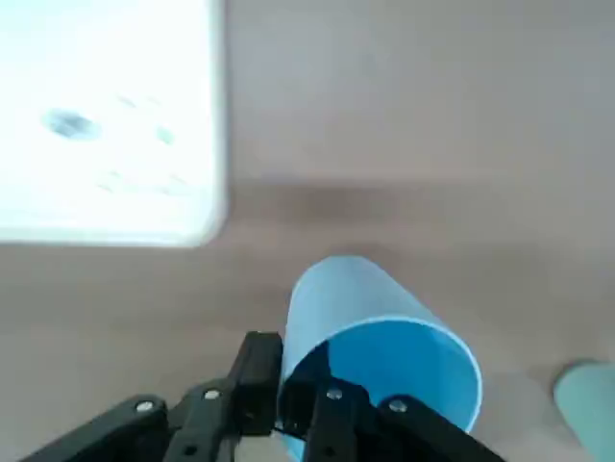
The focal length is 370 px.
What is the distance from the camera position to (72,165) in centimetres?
25.7

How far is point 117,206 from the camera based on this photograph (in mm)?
266

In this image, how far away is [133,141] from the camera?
25.3cm

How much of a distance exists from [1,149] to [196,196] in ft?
0.444

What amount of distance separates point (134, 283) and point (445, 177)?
0.805ft

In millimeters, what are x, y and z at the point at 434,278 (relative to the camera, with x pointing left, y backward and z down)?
(-96, -287, 34)

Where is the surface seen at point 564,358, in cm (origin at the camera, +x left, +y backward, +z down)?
(-21.5, -31.1, 10.4)

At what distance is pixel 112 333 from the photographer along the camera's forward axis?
0.297 m

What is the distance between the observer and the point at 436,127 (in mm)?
254

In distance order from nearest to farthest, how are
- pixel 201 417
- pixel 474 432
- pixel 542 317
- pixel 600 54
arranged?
pixel 201 417 < pixel 600 54 < pixel 542 317 < pixel 474 432

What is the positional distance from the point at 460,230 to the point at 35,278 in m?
0.325

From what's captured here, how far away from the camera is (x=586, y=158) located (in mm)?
262

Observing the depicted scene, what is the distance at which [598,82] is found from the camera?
24.7cm

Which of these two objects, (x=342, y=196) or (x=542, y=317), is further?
(x=542, y=317)

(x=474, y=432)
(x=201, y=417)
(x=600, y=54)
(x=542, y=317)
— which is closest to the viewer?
(x=201, y=417)

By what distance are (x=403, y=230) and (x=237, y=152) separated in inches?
5.18

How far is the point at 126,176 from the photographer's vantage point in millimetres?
260

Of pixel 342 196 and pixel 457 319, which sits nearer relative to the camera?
pixel 342 196

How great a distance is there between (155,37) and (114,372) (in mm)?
259

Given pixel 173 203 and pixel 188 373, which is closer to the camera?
pixel 173 203

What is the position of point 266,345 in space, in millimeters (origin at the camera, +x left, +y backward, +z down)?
(16, -137, 41)

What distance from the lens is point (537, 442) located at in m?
0.337

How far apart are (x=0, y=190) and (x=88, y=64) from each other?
111 millimetres
